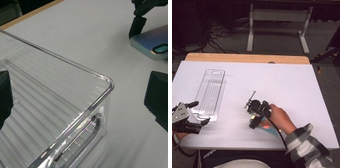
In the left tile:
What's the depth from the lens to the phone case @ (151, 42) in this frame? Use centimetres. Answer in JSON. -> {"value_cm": 28.2}
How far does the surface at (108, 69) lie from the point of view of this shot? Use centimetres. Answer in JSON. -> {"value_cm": 25.4}
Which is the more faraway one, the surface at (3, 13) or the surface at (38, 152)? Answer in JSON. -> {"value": "surface at (3, 13)"}
